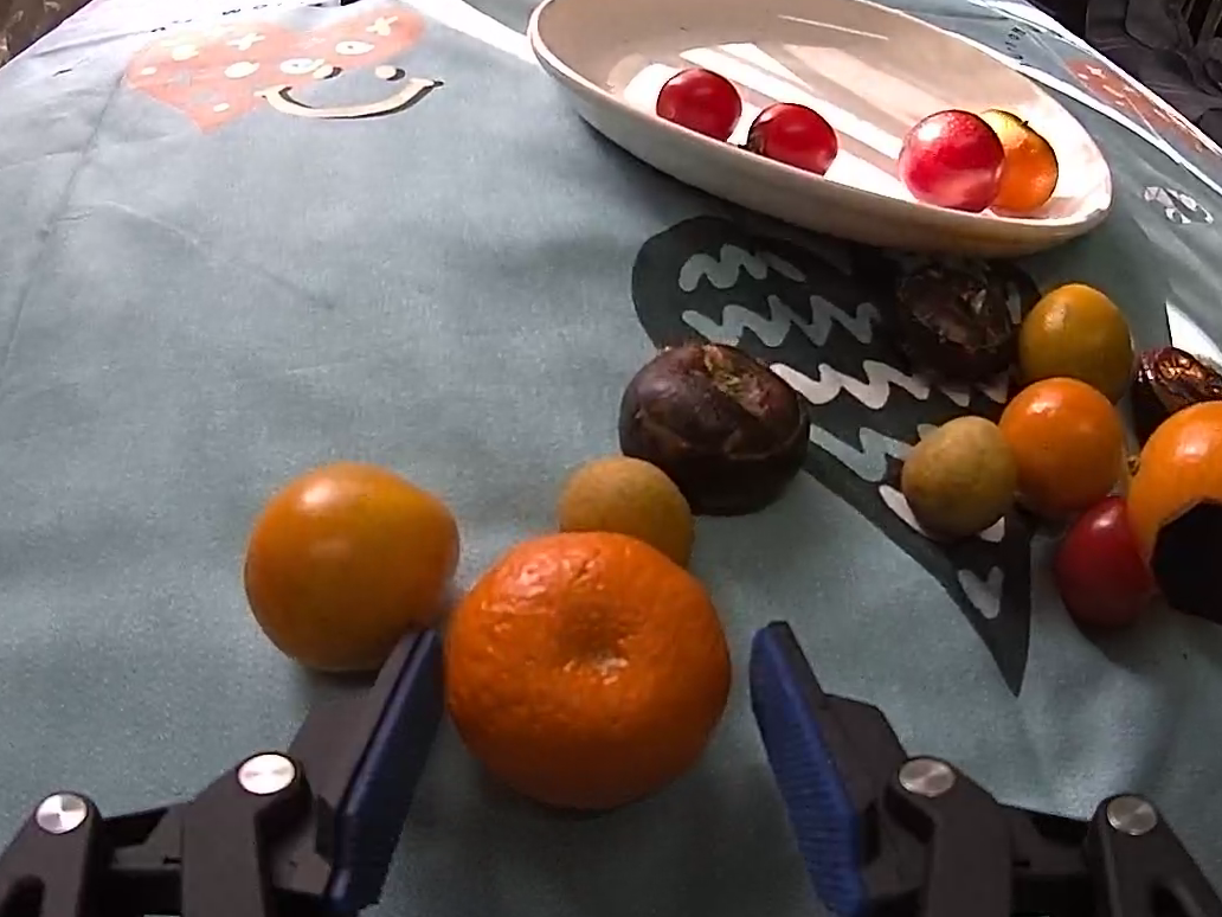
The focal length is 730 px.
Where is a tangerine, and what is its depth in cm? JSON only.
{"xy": [584, 658], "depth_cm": 10.2}
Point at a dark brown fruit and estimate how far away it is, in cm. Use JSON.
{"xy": [702, 411], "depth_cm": 15.2}
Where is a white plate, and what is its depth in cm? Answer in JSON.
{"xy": [874, 69], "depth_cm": 33.7}
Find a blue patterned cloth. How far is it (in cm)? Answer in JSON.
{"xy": [249, 230], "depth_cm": 21.1}
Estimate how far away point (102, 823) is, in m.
0.06
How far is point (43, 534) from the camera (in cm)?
14.0
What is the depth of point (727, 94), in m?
0.23
